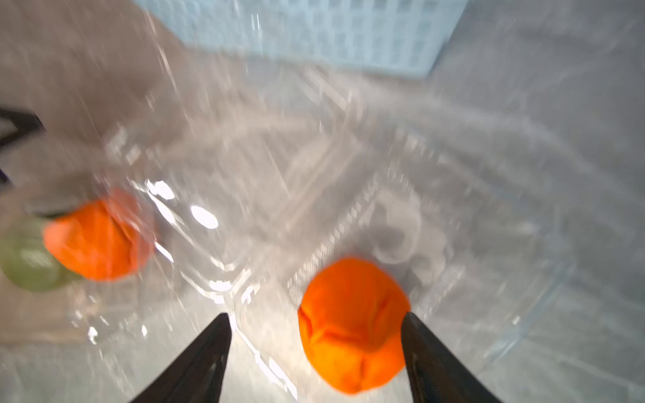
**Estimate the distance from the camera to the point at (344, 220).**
0.206 m

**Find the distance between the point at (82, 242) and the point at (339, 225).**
0.219 m

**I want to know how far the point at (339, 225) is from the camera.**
0.206 m

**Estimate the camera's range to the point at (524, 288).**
0.170 m

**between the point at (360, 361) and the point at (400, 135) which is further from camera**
The point at (400, 135)

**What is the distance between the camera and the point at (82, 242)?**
0.189 m

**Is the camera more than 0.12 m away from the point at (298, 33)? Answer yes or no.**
Yes

